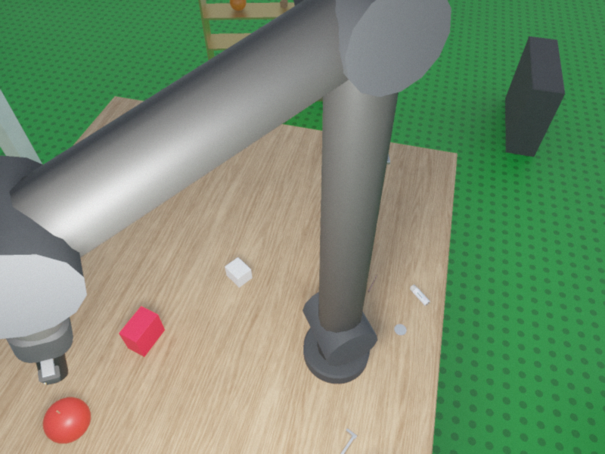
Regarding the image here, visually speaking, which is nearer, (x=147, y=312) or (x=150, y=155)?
(x=150, y=155)

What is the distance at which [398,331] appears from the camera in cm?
99.0

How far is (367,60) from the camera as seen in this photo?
1.296ft

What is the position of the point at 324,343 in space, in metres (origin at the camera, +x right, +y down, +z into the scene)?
(0.038, 0.200, 0.826)

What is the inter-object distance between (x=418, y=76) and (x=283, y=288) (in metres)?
0.70

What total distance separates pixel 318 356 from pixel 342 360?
7.6cm

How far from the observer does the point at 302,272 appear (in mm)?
1086

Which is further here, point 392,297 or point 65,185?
point 392,297

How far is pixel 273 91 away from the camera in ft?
1.25

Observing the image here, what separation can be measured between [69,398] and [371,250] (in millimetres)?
598

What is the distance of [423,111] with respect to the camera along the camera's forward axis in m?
2.75

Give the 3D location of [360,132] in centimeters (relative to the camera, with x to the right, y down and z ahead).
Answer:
(5.8, -9.5, 48.2)

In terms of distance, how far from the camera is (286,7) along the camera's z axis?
8.135 ft

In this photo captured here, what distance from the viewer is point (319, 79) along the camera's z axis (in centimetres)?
39.5

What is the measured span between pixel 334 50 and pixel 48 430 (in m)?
0.79

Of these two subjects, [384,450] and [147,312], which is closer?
[384,450]

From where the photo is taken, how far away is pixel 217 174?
128.6 centimetres
